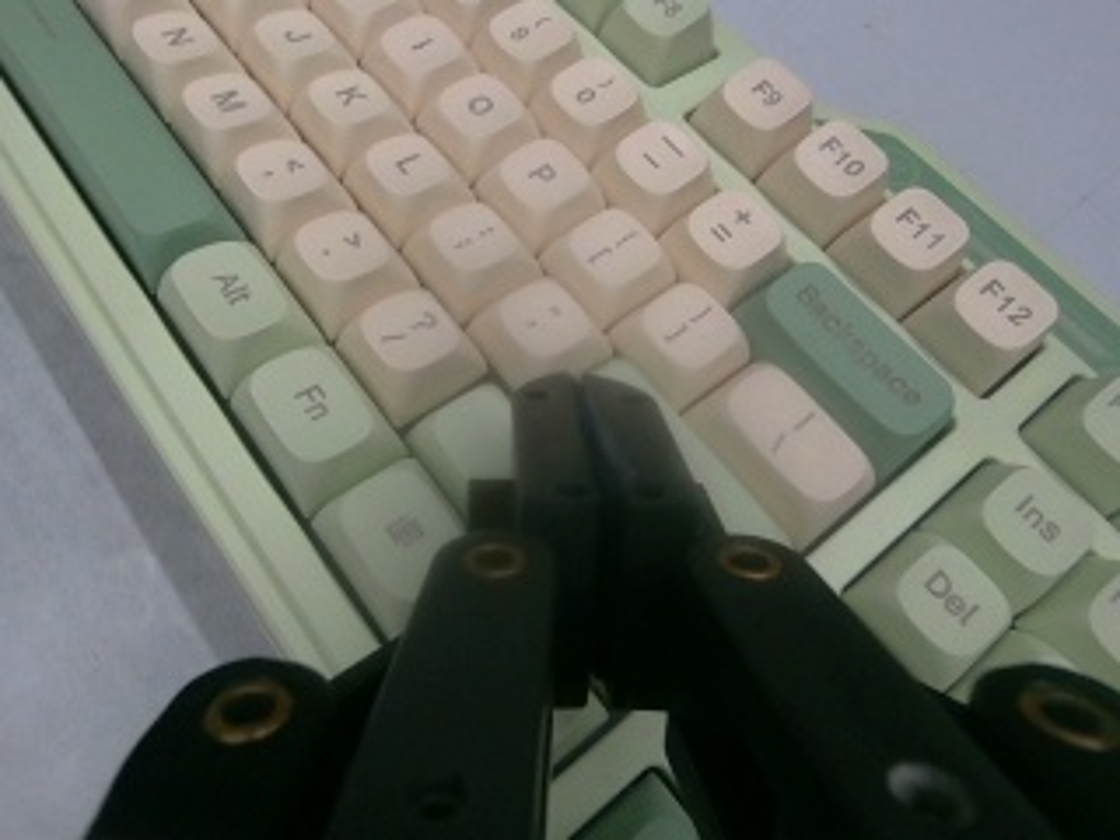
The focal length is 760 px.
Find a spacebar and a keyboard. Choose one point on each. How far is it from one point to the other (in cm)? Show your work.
Spacebar: at (162, 211), depth ≈ 12.1 cm
Keyboard: at (376, 208), depth ≈ 13.0 cm
Gap across the image ≈ 3.3 cm
Depth gap = 13.0 − 12.1 = 0.9 cm
Total distance = √(gap across the image² + depth gap²) = √(3.3² + 0.9²) = 3.4 cm
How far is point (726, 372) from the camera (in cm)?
12.3
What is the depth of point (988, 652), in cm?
10.9
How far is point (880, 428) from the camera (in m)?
0.117
